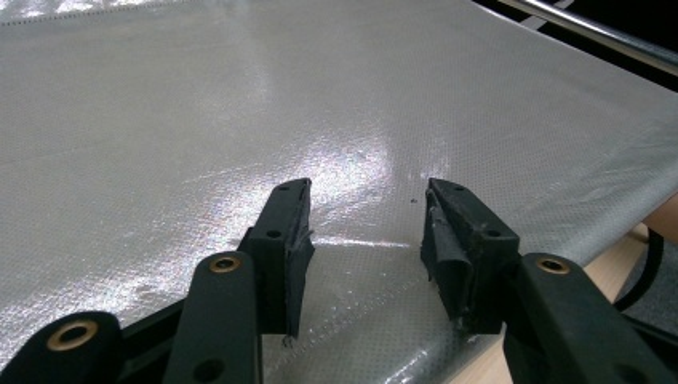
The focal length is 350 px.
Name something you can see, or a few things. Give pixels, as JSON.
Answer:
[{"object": "shiny sheet", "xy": [240, 96]}]

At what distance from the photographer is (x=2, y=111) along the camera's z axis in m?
0.241

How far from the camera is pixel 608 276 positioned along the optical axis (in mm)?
323

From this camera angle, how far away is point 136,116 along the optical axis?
9.50 inches
